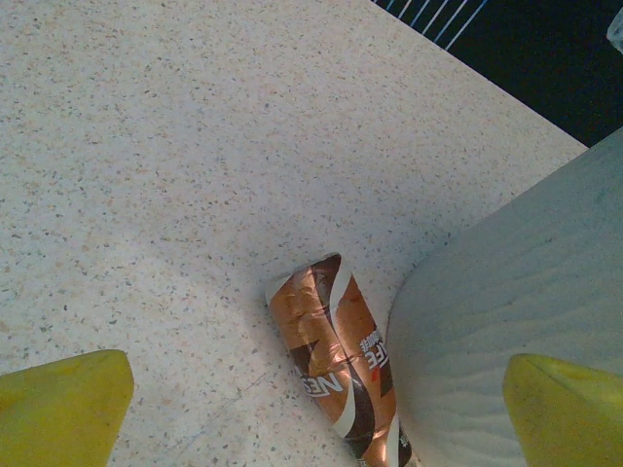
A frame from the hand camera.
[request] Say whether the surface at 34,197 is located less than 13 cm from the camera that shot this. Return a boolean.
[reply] False
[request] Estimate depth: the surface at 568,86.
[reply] 47.1 cm.
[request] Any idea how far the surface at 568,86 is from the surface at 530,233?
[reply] 39.4 cm.
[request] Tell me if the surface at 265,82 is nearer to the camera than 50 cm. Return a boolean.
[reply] True
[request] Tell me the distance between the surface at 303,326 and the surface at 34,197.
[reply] 19.5 cm.
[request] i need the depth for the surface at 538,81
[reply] 48.0 cm.
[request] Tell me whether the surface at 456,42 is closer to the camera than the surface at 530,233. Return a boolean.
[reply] False
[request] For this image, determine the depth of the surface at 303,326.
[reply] 22.1 cm.
